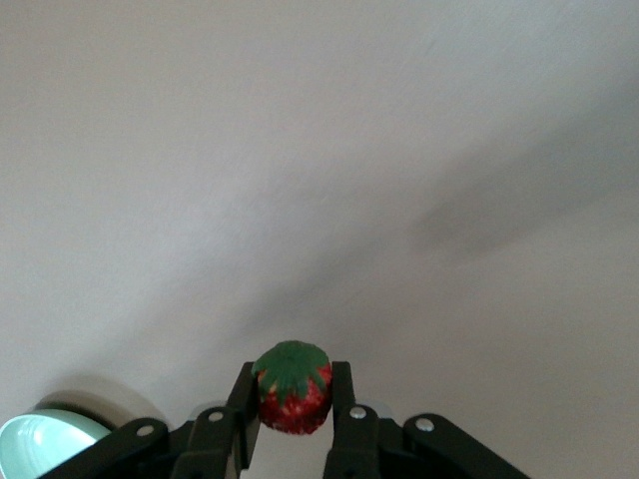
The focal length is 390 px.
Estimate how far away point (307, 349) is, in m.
0.15
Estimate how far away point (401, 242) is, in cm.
24.4
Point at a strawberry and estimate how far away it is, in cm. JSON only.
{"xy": [294, 386], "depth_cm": 13.7}
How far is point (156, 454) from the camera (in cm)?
10.4
